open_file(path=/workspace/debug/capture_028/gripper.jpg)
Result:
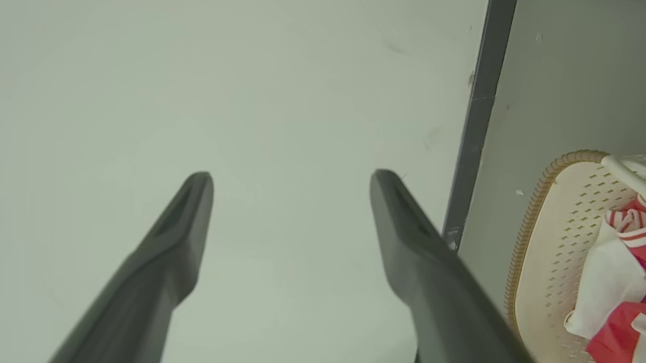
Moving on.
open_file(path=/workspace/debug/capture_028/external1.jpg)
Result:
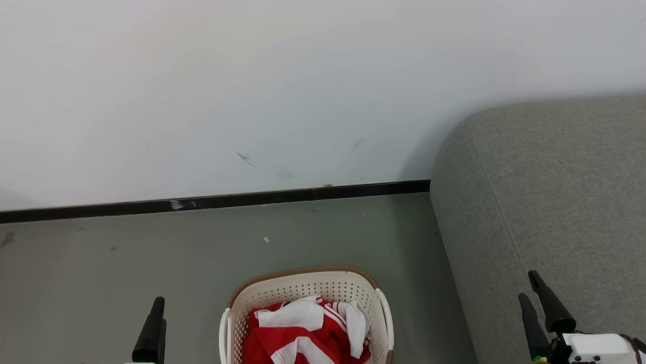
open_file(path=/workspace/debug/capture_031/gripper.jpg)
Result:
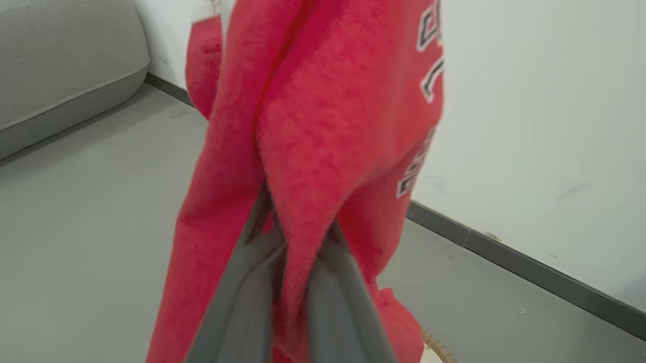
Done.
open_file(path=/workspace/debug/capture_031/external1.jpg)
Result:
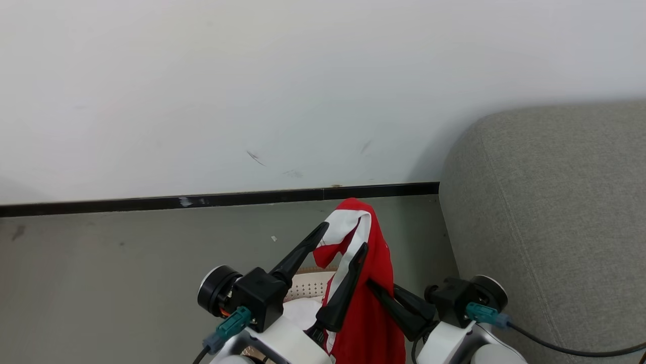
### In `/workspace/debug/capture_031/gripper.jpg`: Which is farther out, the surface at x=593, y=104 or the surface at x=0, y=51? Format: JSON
{"answer": "surface at x=0, y=51"}

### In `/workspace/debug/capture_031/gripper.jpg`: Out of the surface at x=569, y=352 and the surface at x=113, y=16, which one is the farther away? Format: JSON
{"answer": "surface at x=113, y=16"}

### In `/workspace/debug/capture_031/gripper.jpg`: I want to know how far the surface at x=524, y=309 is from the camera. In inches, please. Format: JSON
{"answer_in": 19.6}

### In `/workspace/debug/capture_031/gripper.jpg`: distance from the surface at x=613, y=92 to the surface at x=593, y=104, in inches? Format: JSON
{"answer_in": 0.7}

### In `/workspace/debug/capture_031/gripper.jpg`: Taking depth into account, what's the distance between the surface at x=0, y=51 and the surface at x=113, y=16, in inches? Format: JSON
{"answer_in": 7.0}

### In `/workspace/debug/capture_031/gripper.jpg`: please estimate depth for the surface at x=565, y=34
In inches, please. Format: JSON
{"answer_in": 14.6}

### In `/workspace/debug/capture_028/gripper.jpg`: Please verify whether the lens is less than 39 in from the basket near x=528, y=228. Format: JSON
{"answer": true}

